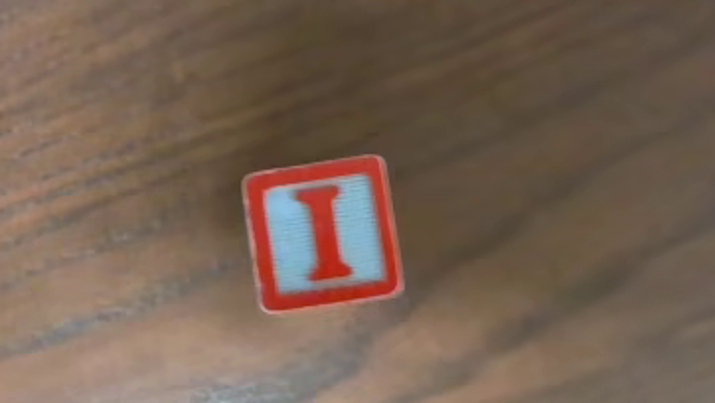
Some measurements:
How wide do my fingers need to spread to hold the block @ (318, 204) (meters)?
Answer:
0.029 meters
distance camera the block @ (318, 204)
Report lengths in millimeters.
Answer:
131 millimeters
